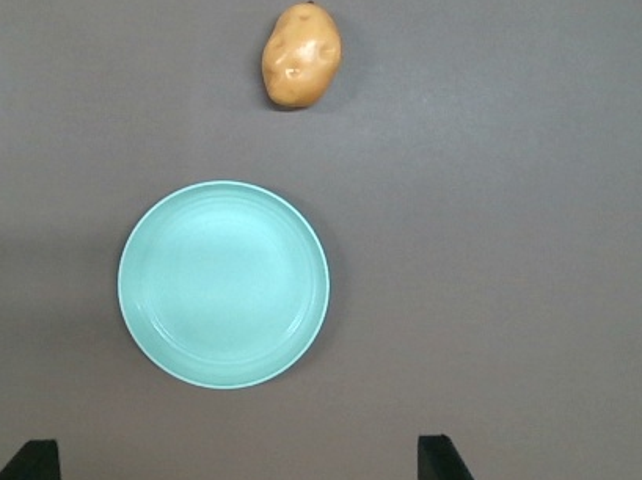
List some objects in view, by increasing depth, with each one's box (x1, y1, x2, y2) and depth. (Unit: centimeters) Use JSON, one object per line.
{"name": "brown potato", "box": [262, 2, 342, 108], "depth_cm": 52.0}
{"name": "turquoise plate", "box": [118, 180, 330, 389], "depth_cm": 58.3}

